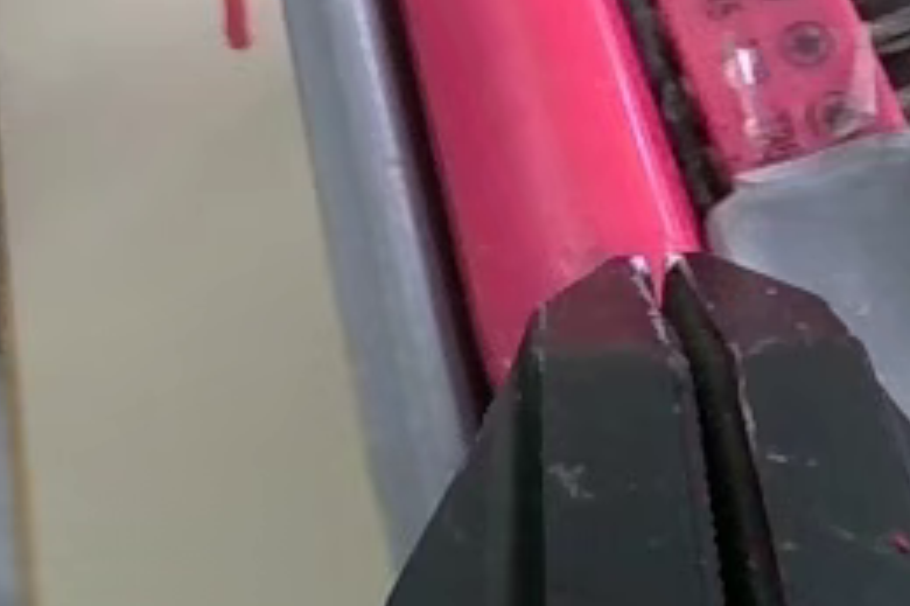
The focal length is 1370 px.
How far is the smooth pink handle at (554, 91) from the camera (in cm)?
11.8
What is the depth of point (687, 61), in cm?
11.8
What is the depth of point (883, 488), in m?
0.068
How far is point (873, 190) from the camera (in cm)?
10.8
